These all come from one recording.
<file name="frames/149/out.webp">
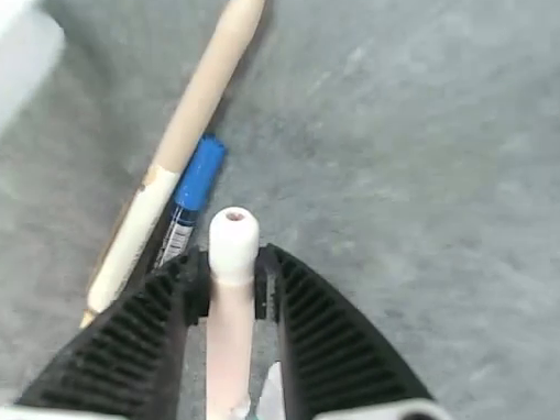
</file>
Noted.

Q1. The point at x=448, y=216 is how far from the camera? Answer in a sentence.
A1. The camera sees the point at x=448, y=216 at a depth of 17.9 cm.

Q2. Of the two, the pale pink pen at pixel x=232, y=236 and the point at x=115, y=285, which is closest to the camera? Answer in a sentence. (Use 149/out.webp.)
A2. Between the pale pink pen at pixel x=232, y=236 and the point at x=115, y=285, the lens is nearest to the pale pink pen at pixel x=232, y=236.

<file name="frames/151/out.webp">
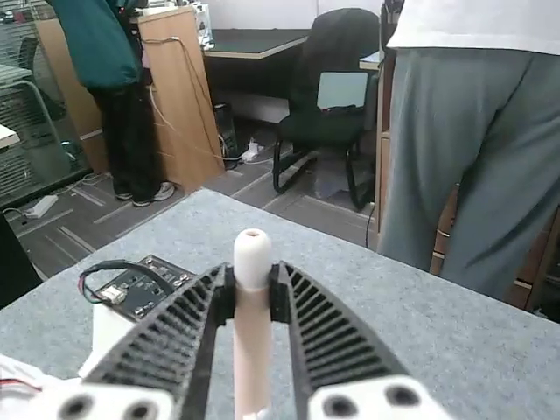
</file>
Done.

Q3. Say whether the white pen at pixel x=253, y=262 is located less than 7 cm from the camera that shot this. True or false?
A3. False

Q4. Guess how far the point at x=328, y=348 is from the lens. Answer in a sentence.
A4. The distance from the camera to the point at x=328, y=348 is 9.2 cm.

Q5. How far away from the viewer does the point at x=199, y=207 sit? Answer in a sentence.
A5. In this image, the depth of the point at x=199, y=207 is roughly 73.6 cm.

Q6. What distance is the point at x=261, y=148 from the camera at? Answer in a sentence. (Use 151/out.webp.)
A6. The distance between the camera and the point at x=261, y=148 comes out to 247.0 cm.

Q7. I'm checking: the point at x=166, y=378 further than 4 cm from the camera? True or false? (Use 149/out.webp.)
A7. True

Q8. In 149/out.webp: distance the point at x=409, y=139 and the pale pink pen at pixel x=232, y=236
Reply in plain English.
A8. Straight-line distance, the point at x=409, y=139 to the pale pink pen at pixel x=232, y=236: 7.8 cm.

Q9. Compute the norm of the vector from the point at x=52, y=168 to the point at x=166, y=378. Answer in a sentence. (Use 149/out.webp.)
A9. The segment joining the point at x=52, y=168 and the point at x=166, y=378 has a length of 11.1 cm.

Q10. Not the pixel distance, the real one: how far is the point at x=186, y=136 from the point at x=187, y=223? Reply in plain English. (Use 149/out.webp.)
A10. Straight-line distance, the point at x=186, y=136 to the point at x=187, y=223: 3.2 cm.

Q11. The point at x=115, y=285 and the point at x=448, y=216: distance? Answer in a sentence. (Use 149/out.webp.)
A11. The actual distance between the point at x=115, y=285 and the point at x=448, y=216 is close to 12.4 cm.

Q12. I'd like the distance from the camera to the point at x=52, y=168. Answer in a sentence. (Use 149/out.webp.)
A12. The point at x=52, y=168 sits 17.6 cm from the camera.

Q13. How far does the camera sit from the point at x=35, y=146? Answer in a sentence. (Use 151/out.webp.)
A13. The estimated depth of the point at x=35, y=146 from the camera is 220.6 cm.

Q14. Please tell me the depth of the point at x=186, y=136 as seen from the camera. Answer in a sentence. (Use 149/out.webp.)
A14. The point at x=186, y=136 sits 16.7 cm from the camera.

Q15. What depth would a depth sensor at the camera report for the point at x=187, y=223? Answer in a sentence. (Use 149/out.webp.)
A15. As far as I can tell, the point at x=187, y=223 is 17.9 cm from the camera.

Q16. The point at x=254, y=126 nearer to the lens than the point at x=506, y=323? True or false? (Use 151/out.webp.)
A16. False

